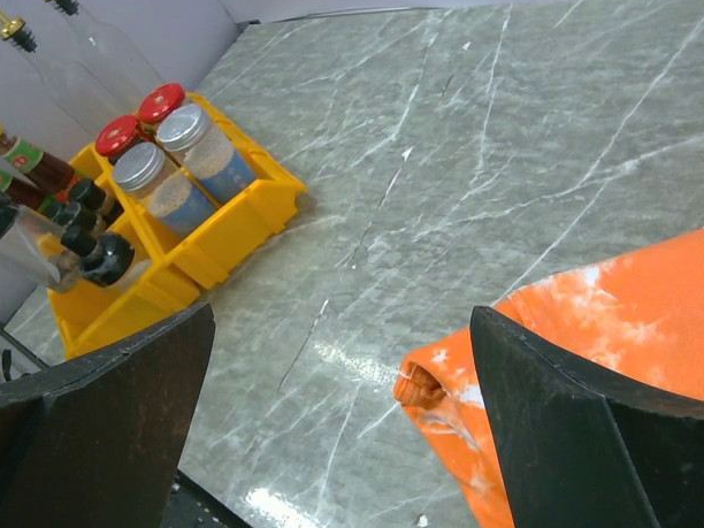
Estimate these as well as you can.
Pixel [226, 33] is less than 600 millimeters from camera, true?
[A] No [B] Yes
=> [A]
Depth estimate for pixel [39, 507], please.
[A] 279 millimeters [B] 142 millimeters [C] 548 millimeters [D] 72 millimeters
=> [D]
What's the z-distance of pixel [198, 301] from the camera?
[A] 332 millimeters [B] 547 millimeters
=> [B]
